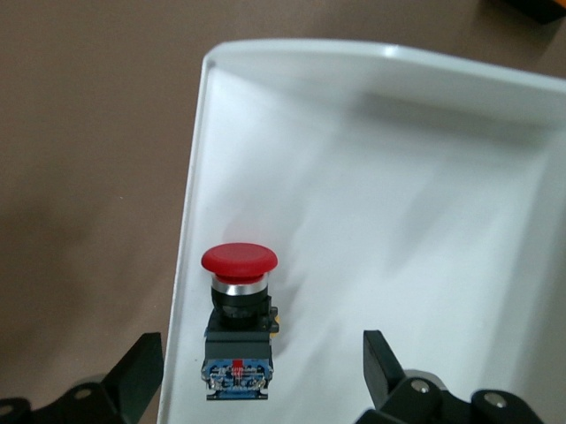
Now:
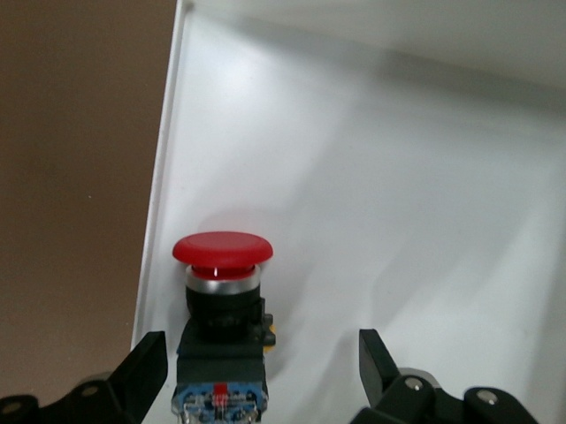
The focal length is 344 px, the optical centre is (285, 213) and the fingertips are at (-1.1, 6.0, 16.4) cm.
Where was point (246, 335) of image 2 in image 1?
[256, 324]
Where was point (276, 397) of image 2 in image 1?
[280, 371]
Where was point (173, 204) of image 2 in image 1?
[200, 221]
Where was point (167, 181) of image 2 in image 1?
[195, 204]
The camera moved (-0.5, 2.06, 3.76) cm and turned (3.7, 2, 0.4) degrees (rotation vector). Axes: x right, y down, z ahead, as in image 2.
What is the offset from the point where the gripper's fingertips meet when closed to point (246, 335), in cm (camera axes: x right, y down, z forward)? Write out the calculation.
In image 1: (256, 324)
Lens distortion: small
Without the rotation = (256, 324) rotated by (-3.7, -2, -0.4) degrees = (244, 350)
Parallax in y = 350 - 335 = 15 px
Pixels from centre = 350 - 213 = 137 px
Depth = (focal length · move down - pixels from centre · move ahead) / parallax = (344 · 2.06 - 137 · 3.76) / 15 = (708.64 - 515.12) / 15 = 193.52 / 15 = 12.9 cm
Right of the camera = (x - centre x) · depth / focal length = (246 - 285) · 12.9 / 344 = -1.5 cm
Down from the camera = (y - centre y) · depth / focal length = (335 - 213) · 12.9 / 344 = 4.6 cm
From the fingertips = (right, down, depth) - fingertips = (-1.5, 4.6, 12.9) - (-1.1, 6.0, 16.4) = (-0.4, -1.4, -3.5) cm
Between the fingers? maybe
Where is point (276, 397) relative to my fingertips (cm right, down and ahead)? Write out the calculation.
In image 1: (280, 371)
Lens distortion: small
Without the rotation = (280, 371) rotated by (-3.7, -2, -0.4) degrees = (269, 399)
Parallax in x = 269 - 276 = -7 px, too small to triangulate
Estimated depth ≈ 16.8 cm
Right of the camera = (x - centre x) · depth / focal length = (276 - 285) · 16.8 / 344 = -0.4 cm
Down from the camera = (y - centre y) · depth / focal length = (397 - 213) · 16.8 / 344 = 9.0 cm
From the fingertips = (right, down, depth) - fingertips = (-0.4, 9.0, 16.8) - (-1.1, 6.0, 16.4) = (0.7, 3.0, 0.4) cm
Between the fingers? no
